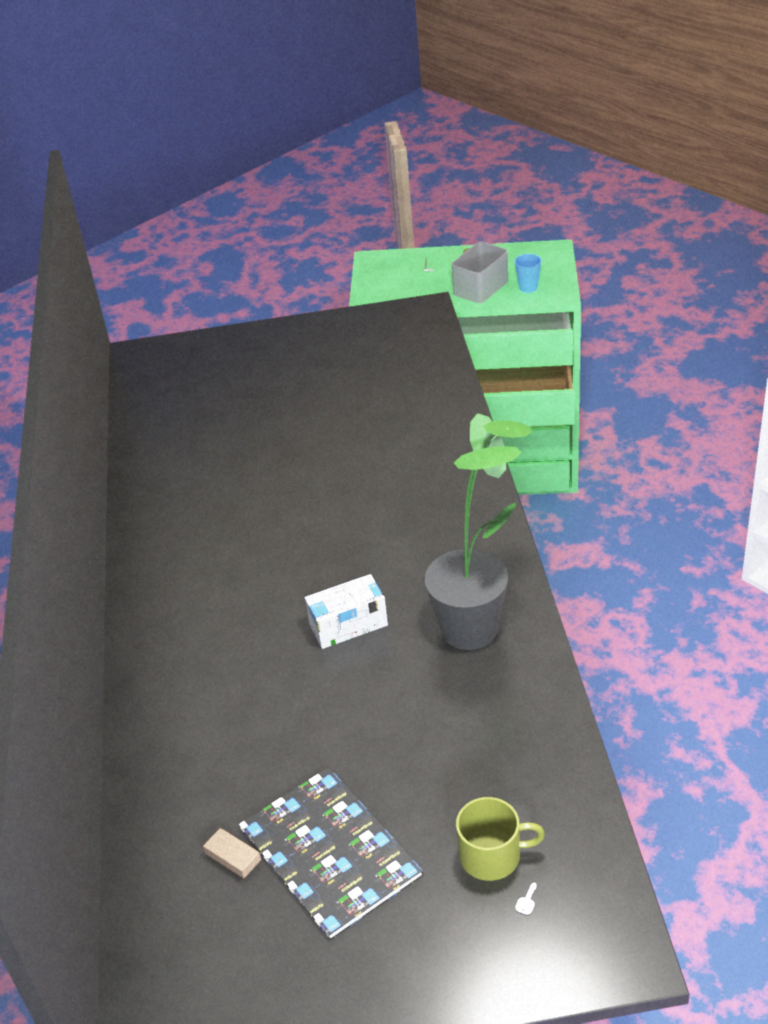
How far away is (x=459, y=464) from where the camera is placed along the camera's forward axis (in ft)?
6.763

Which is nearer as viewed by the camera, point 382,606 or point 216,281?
point 382,606

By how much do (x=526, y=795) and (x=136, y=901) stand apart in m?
0.608

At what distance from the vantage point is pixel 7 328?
4467mm

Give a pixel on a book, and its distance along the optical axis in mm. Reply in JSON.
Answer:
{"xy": [331, 852], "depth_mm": 2004}

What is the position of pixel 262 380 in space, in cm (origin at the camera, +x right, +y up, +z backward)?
(-26.7, 28.9, -294.4)

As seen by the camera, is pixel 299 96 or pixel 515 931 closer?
pixel 515 931

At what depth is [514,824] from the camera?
1.969m

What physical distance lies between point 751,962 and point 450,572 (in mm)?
1005

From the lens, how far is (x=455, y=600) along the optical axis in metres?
2.214

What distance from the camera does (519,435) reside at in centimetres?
207.1

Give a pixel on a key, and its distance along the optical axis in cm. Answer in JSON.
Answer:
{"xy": [526, 902], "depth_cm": 192.3}

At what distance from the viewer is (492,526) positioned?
7.082 ft

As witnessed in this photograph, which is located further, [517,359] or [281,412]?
[517,359]

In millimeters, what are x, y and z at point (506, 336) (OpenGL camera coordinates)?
(291, 417, -3185)

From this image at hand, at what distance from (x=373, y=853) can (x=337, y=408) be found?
3.678 feet

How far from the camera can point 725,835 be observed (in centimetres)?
277.3

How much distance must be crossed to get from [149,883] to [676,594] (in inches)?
67.57

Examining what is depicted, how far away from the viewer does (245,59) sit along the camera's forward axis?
16.122ft
